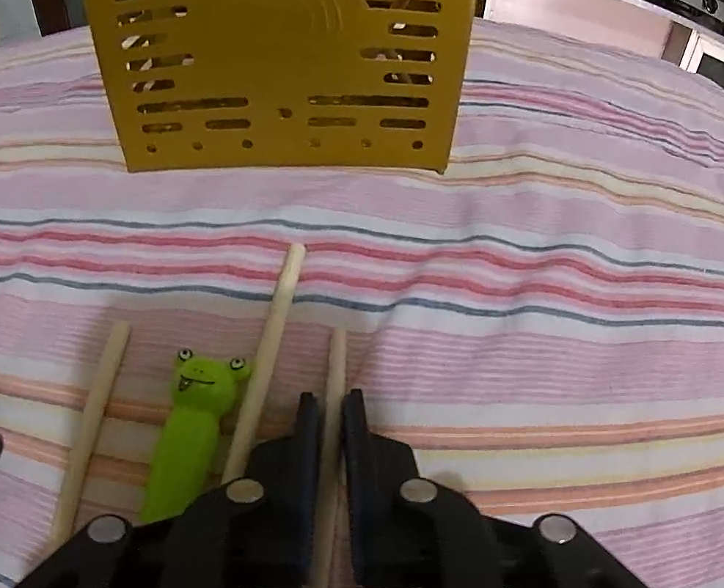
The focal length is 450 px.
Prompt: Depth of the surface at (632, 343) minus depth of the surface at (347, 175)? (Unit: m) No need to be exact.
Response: -0.04 m

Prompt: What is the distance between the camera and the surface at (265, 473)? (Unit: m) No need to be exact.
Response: 0.09 m

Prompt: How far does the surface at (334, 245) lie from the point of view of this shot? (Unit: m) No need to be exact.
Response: 0.16 m

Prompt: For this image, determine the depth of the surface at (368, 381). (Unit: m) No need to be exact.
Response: 0.13 m

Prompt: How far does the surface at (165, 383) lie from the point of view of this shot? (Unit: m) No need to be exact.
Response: 0.13 m

